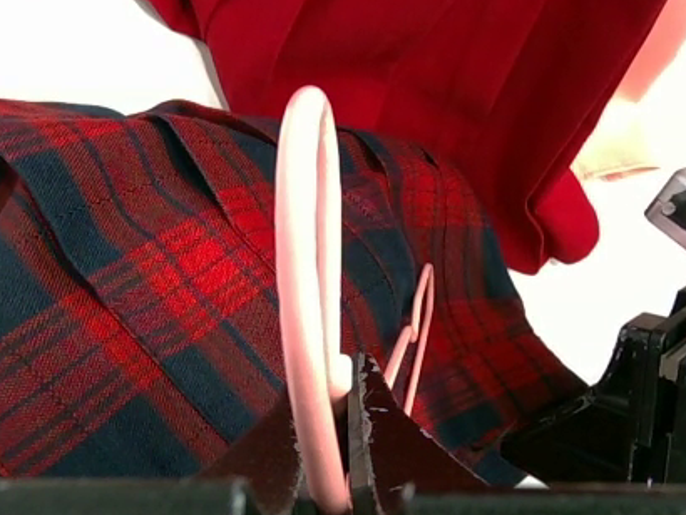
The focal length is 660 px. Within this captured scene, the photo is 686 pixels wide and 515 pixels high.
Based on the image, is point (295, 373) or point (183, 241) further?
point (183, 241)

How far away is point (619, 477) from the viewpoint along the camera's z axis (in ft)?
0.960

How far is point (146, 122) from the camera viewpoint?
24.2cm

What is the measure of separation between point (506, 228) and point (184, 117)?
0.222 m

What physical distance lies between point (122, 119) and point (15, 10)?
163mm

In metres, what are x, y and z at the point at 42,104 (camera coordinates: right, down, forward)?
(-0.131, -0.066, 0.288)

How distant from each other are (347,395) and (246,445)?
2.7cm

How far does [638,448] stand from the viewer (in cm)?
27.5

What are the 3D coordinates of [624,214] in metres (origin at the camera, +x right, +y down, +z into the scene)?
(0.204, -0.031, 0.474)

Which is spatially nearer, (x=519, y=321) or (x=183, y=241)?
(x=183, y=241)

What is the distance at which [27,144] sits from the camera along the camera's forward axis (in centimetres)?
21.0

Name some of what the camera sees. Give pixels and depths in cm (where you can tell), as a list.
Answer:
- hanger [307,223]
- skirt [89,306]: 20.6 cm

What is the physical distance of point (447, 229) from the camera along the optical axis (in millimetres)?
355

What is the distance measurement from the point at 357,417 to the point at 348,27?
26.2 centimetres

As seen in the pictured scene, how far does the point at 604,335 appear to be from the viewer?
0.429 meters

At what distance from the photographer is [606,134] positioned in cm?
45.5

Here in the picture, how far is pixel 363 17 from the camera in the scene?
0.321 meters

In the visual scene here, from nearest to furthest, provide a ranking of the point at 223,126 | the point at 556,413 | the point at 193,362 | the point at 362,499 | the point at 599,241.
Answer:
the point at 362,499, the point at 193,362, the point at 223,126, the point at 556,413, the point at 599,241
